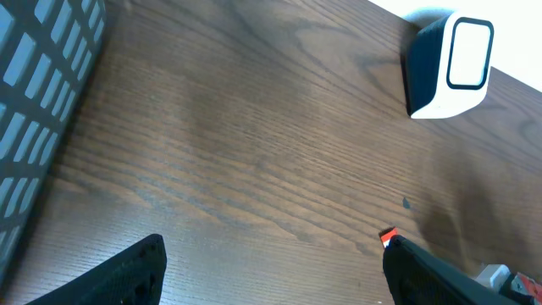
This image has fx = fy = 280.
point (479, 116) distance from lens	44.7 cm
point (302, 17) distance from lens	36.1 cm
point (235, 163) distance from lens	30.7 cm
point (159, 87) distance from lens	29.1 cm
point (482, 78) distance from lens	35.6 cm
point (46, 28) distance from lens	15.0 cm
